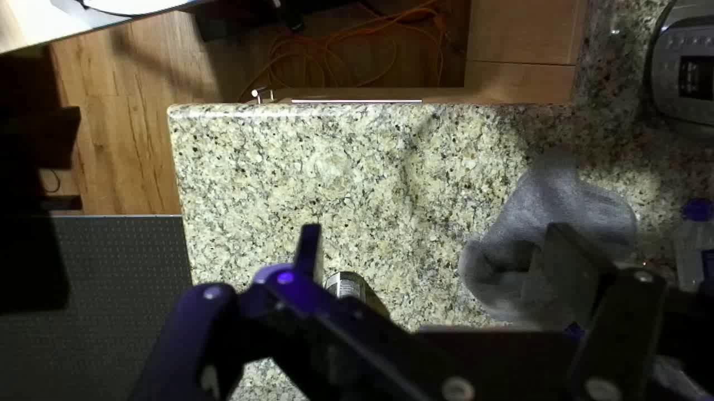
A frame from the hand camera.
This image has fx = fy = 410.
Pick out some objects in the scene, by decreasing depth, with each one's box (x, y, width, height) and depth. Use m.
dark gray mat: [0, 216, 191, 185]; 1.633 m
orange extension cord: [239, 0, 206, 100]; 1.327 m
gray cloth: [459, 149, 177, 180]; 0.577 m
silver electronic device: [649, 0, 65, 142]; 0.447 m

